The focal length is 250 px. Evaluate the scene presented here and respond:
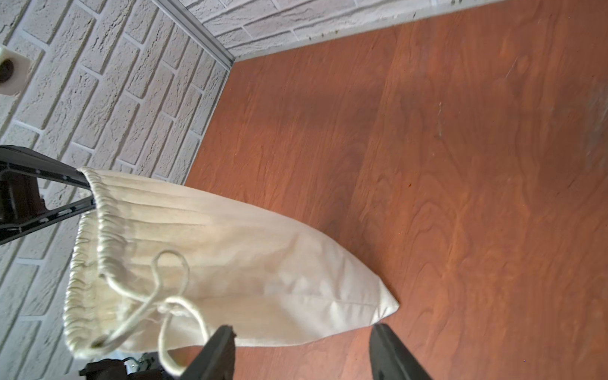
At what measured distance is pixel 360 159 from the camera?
417 millimetres

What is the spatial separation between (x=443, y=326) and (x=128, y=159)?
756 mm

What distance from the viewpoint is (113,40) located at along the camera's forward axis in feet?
1.989

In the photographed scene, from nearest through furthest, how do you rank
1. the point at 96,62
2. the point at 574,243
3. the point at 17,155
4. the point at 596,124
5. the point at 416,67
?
the point at 17,155 → the point at 574,243 → the point at 596,124 → the point at 416,67 → the point at 96,62

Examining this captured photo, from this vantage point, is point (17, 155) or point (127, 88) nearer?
point (17, 155)

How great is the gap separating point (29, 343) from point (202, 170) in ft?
1.734

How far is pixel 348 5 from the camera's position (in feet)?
1.671

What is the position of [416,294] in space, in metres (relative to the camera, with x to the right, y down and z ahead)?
(0.139, 0.121, 0.307)

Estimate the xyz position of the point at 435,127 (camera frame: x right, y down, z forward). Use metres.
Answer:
(0.190, -0.084, 0.364)

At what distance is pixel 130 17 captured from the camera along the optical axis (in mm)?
624

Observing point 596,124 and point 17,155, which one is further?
point 596,124

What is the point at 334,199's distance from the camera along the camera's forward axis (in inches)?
16.44

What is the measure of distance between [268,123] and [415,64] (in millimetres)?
317

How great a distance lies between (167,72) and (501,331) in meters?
0.857

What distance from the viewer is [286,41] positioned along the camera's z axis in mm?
664

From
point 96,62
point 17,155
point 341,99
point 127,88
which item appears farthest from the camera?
point 127,88

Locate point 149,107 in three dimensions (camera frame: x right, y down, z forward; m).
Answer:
(-0.414, -0.205, 0.681)

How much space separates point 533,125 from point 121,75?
2.670ft

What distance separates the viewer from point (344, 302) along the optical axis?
0.812ft

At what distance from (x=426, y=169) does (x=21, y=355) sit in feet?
2.995

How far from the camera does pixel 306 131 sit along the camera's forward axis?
1.670ft

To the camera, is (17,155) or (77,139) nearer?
(17,155)

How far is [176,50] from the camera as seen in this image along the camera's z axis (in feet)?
2.345
